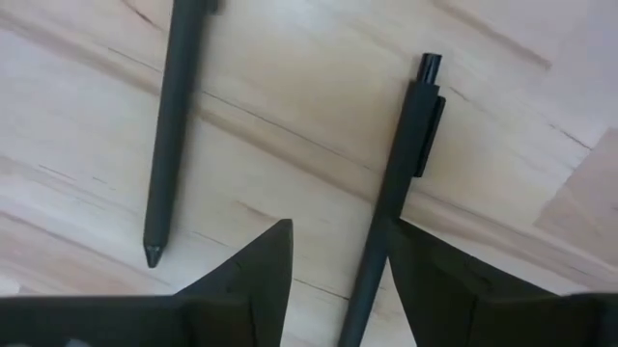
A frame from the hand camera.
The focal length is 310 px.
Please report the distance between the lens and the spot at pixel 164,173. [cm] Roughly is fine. Roughly 12 cm.
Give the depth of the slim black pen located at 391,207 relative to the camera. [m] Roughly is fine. Roughly 0.12 m.
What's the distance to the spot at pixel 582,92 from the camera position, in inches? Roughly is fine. Roughly 4 in.
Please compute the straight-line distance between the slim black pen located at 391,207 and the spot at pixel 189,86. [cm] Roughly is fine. Roughly 9 cm.
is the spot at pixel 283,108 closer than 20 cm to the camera Yep.
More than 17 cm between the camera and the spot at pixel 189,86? Nope.
